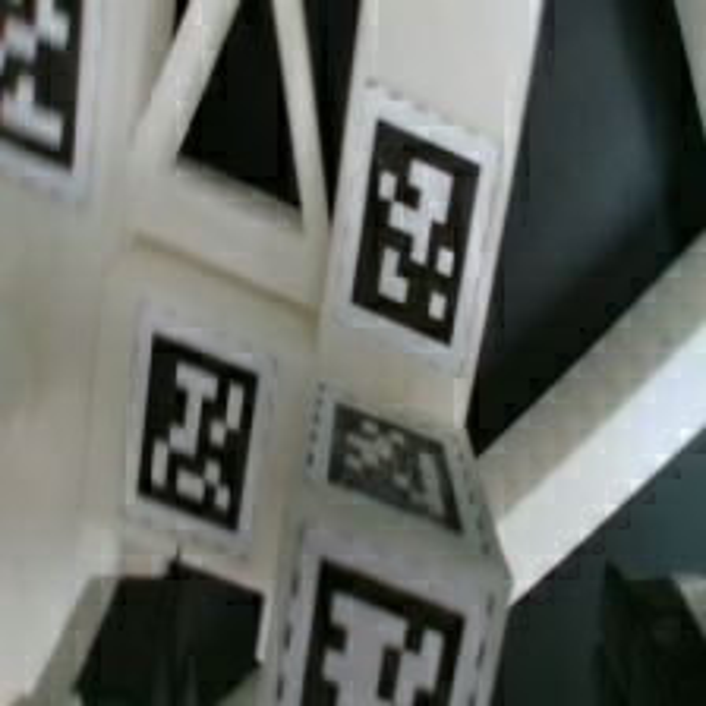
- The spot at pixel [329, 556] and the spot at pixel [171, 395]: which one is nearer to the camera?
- The spot at pixel [329, 556].
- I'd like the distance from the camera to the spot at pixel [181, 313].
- 0.091 metres.
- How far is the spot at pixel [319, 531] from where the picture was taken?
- 0.063 metres.
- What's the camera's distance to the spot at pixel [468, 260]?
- 0.092 metres.
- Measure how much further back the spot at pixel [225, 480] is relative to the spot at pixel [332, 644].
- 0.031 metres.
